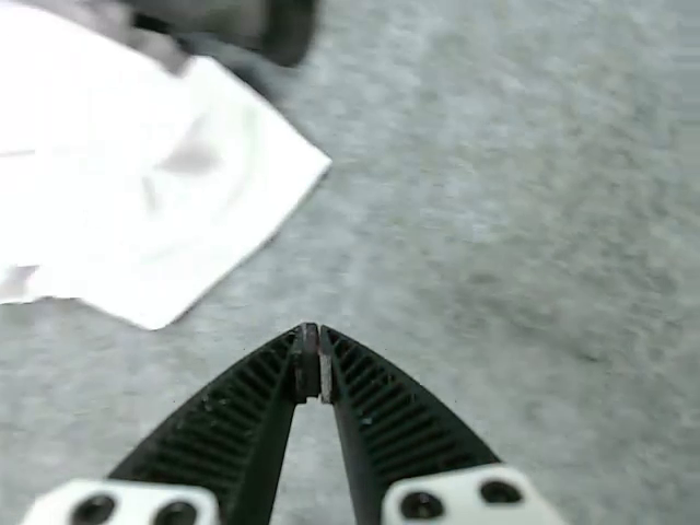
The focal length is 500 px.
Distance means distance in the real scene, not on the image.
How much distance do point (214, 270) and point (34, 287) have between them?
2.91 inches

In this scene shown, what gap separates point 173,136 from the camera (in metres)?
0.199

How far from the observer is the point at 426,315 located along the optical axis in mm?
198

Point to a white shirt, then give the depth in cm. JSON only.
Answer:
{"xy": [132, 197], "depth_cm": 20.1}

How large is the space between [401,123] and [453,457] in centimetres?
14.5

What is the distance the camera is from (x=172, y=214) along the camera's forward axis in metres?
0.201

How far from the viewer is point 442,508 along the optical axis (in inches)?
2.88

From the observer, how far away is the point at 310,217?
200 mm

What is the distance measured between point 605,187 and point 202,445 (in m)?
0.179

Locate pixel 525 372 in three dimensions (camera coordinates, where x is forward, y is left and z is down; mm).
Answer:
(196, -74, 45)

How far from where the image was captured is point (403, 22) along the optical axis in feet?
0.656

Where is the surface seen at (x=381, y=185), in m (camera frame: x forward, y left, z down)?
(0.199, -0.018, -0.029)

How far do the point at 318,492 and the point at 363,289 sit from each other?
82mm

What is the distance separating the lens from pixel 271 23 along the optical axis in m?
0.199

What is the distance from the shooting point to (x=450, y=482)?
76 millimetres
